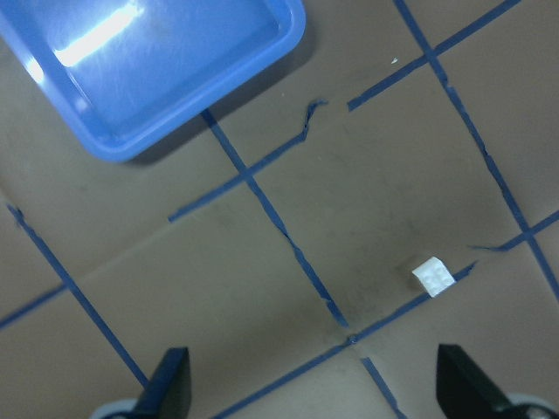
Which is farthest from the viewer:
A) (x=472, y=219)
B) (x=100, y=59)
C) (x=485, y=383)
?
(x=472, y=219)

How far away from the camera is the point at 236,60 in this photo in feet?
1.427

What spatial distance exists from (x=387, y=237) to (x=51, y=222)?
0.383m

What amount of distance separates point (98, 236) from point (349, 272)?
292 millimetres

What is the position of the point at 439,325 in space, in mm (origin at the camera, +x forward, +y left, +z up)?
(489, -188, -143)

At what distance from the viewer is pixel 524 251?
18.84 inches

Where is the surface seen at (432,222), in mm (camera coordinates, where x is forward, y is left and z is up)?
(469, -172, -18)

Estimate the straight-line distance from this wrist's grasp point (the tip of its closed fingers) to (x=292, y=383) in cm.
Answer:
36.8

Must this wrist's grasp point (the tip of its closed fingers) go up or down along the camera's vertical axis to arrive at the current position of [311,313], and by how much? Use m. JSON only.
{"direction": "down", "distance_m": 0.067}

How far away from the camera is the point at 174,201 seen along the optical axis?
45.5 centimetres

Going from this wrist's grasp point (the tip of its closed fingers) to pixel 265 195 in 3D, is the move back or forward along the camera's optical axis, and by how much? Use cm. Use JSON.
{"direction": "forward", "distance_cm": 29.8}

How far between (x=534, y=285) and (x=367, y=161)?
25.6 cm

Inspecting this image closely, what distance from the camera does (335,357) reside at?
1.607ft

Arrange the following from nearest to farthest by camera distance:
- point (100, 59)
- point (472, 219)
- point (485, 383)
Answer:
point (485, 383), point (100, 59), point (472, 219)

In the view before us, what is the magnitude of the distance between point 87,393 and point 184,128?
13.35 inches

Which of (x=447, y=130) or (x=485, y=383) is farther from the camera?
(x=447, y=130)

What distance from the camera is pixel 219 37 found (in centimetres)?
43.1

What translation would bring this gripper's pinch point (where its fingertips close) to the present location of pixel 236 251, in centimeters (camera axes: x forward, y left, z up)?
(30.6, 6.7, 0.8)

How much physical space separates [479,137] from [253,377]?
38.6 cm

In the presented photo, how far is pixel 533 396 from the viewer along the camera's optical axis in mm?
507

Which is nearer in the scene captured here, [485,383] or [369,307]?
[485,383]

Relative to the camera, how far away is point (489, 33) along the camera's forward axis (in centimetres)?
43.9

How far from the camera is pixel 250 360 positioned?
1.596 feet

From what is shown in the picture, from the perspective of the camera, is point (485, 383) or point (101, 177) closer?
point (485, 383)

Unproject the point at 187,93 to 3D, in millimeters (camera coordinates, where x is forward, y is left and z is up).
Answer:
(438, 106, 123)

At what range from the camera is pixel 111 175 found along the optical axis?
44.8 cm

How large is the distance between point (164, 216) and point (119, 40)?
0.636 feet
